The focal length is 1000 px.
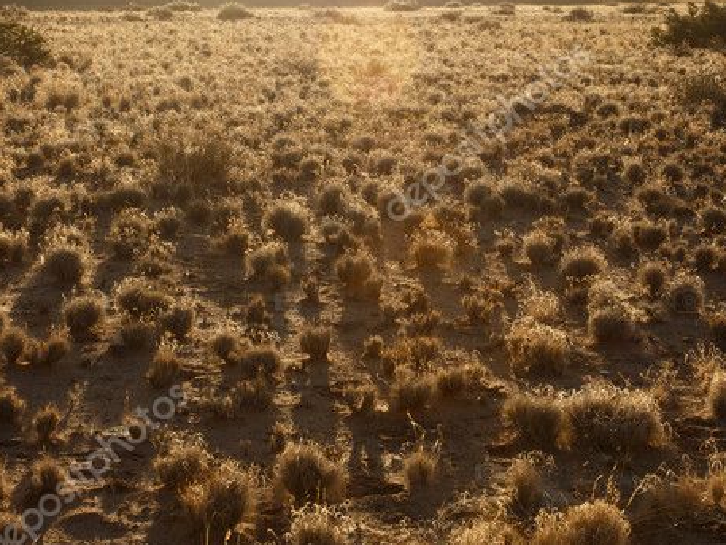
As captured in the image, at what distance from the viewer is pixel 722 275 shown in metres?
14.2

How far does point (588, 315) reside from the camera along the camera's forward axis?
40.6 ft

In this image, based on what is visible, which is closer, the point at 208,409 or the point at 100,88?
the point at 208,409

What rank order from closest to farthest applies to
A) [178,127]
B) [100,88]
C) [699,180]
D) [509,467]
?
[509,467], [699,180], [178,127], [100,88]

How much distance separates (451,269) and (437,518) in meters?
6.97

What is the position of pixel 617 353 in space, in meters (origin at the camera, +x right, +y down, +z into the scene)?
(2.95, 0.93, 11.48)

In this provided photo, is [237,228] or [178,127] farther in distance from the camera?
[178,127]

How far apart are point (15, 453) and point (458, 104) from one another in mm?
20664

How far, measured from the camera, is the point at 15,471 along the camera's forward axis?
28.6ft

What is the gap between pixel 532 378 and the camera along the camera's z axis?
10.8 meters

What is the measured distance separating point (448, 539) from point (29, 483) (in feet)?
11.6

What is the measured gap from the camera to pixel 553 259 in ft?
48.9

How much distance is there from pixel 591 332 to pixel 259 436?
4457mm

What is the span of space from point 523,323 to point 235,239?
17.1 ft

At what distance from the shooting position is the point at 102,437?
368 inches

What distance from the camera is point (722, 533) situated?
761 cm

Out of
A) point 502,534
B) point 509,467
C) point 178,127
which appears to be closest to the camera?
point 502,534

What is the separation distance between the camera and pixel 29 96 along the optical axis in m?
27.2

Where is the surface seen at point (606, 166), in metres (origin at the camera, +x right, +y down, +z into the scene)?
(5.04, -2.21, 20.36)

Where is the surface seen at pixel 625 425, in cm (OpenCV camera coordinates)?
(238, 138, 902)

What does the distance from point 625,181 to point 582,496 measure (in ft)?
40.4

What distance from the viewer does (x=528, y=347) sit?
11068mm

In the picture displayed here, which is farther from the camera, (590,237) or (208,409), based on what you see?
(590,237)
